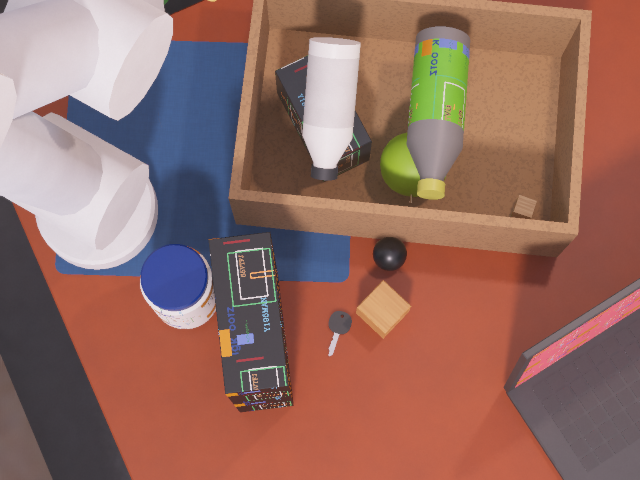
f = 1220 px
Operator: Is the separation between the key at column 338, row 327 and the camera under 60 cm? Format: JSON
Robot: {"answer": false}
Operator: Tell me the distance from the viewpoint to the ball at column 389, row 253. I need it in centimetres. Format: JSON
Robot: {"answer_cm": 139}
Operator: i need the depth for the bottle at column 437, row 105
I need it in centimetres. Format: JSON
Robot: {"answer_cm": 133}
